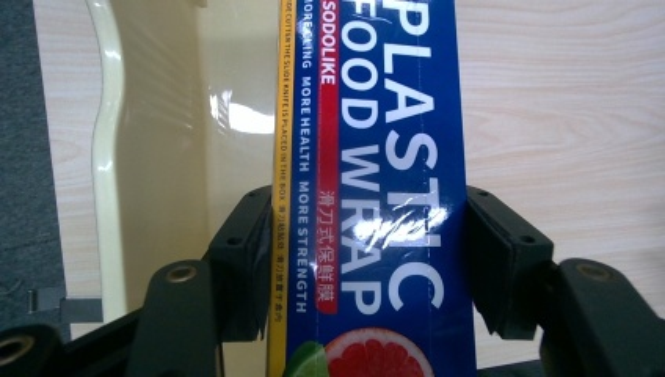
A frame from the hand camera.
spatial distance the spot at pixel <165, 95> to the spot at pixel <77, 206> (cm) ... 15.4
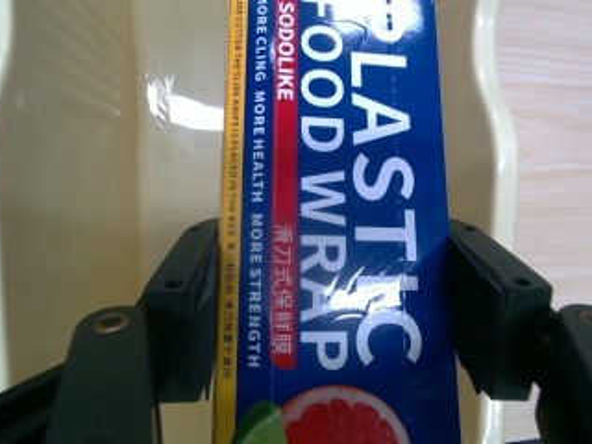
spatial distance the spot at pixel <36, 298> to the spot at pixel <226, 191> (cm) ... 8.4
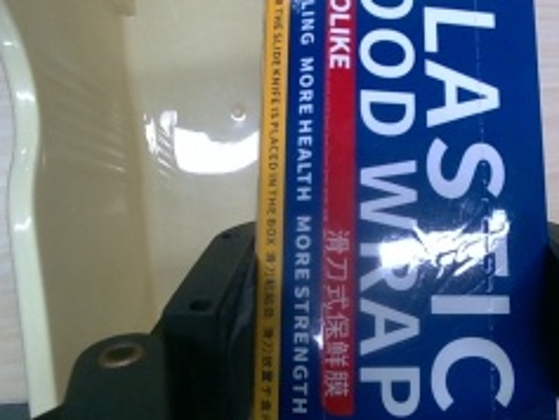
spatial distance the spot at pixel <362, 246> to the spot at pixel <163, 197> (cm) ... 28.3
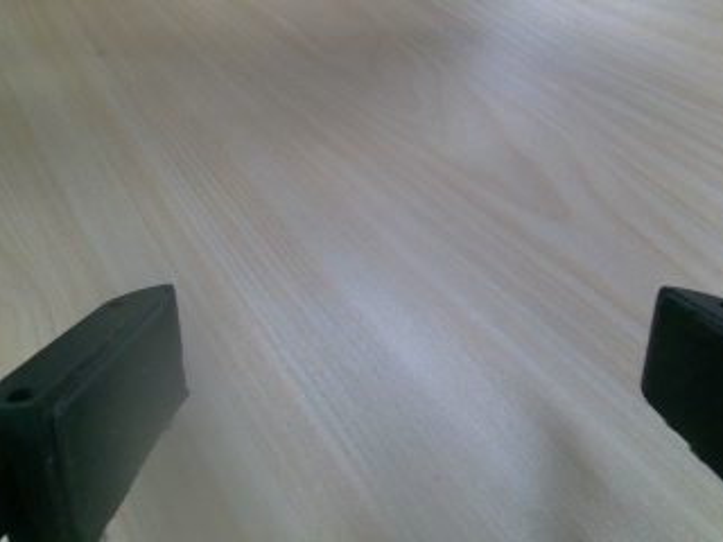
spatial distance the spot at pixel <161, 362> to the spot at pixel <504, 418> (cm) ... 8.9
